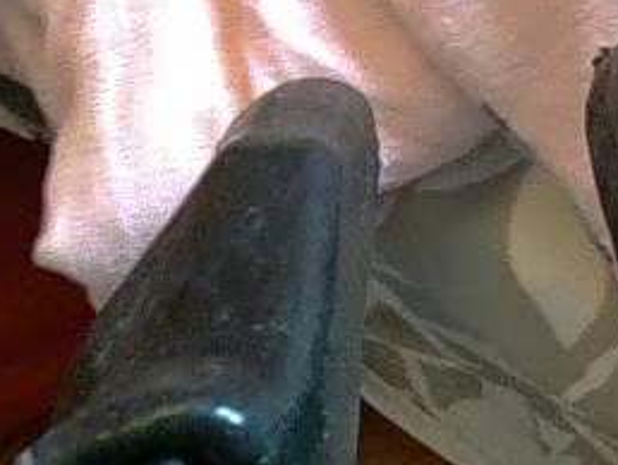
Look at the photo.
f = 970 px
Q1. distance the surface at (573, 308) and the surface at (612, 212)
Use metres. No need to be exact. Number only.
A1. 0.09

Q2. distance the surface at (271, 341) and the surface at (487, 147)
Use metres. No need to be exact. Number only.
A2. 0.13

Q3. distance the surface at (168, 248) and the surface at (171, 147)
Use metres. No need to be exact. Number only.
A3. 0.12

Q4. Range to the surface at (168, 248), in metres? No need to be exact. Number only.
A4. 0.07

Q5. does the surface at (487, 147) sit closer to the lens than the surface at (612, 212) does
Write 1 for yes and 0 for no.
A5. 0

